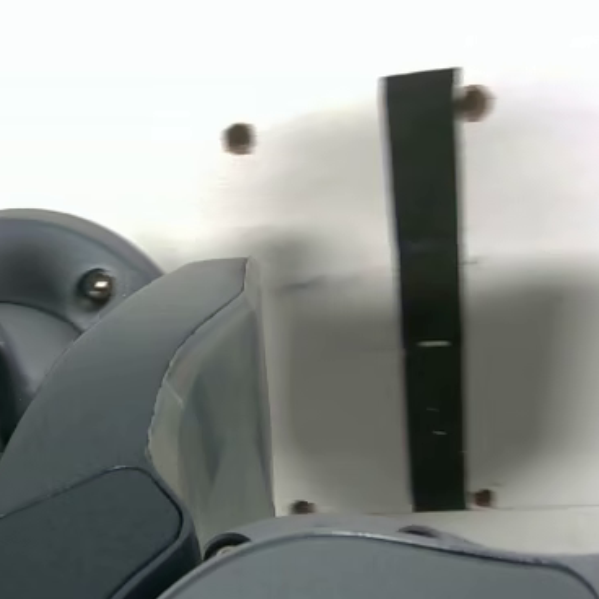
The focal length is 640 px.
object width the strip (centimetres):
1.9
